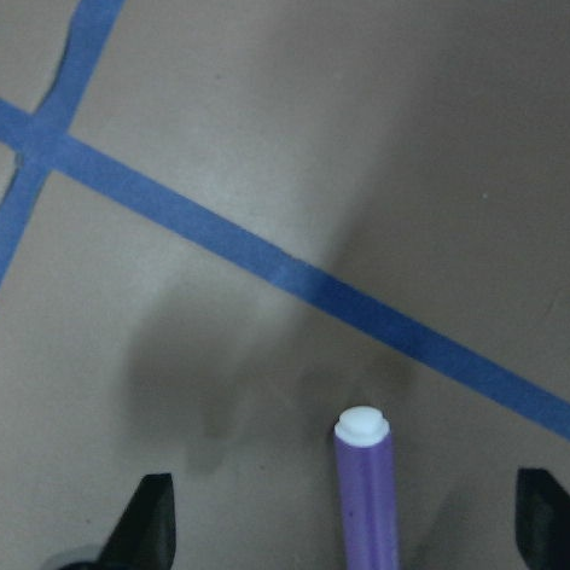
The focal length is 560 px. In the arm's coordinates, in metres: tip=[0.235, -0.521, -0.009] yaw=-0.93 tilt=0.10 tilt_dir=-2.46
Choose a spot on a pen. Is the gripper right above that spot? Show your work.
Pen: pixel (367, 490)
Spot straight below the gripper: (341, 483)
Offset right in the picture ≈ 0.006 m
Offset up in the picture ≈ 0.000 m
Picture right, in the arm's axes = (cos(yaw), sin(yaw)) = (cos(-0.93), sin(-0.93)) = (0.598, -0.802)
Picture up, in the arm's axes = (-sin(yaw), cos(yaw)) = (0.802, 0.598)
Move = offset right · picture right + offset up · picture up = 0.006 · (0.598, -0.802) + 0.000 · (0.802, 0.598) = (0.004, -0.005) m
Goal = tip + move = (0.235, -0.521) + (0.004, -0.005) = (0.239, -0.526) m
Distance to move = √(0.004² + (-0.005)²) = 0.006 m
Lined up (within 0.02 m)? 0.006 < 0.02, so yes
